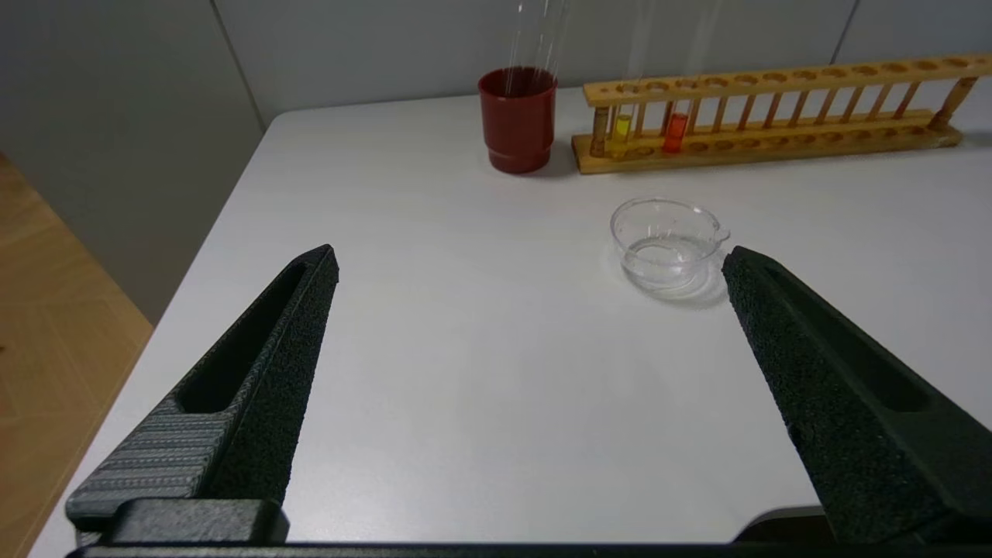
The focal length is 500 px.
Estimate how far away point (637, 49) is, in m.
0.67
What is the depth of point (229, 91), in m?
0.69
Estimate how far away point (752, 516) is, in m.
0.28
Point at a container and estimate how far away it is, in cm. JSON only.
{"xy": [669, 235], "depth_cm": 45.4}
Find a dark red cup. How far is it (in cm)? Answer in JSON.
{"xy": [518, 105], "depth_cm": 48.5}
